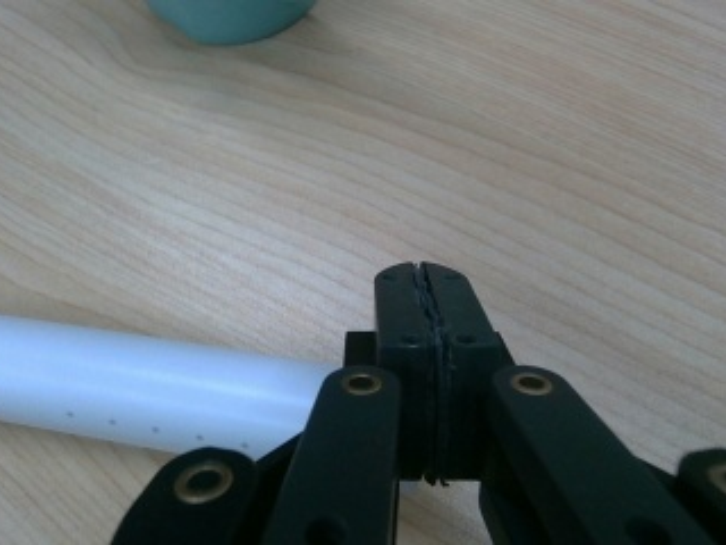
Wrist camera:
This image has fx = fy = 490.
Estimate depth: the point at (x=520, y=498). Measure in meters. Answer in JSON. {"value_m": 0.063}
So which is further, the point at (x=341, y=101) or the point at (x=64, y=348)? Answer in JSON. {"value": "point at (x=341, y=101)"}
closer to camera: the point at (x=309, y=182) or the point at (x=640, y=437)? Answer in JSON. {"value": "point at (x=640, y=437)"}
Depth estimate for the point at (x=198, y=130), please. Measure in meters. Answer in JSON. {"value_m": 0.168}
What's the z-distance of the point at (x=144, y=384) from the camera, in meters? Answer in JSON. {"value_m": 0.106}
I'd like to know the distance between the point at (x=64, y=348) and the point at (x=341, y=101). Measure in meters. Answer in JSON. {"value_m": 0.112}
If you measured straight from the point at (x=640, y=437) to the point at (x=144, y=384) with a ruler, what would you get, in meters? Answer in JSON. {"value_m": 0.116}
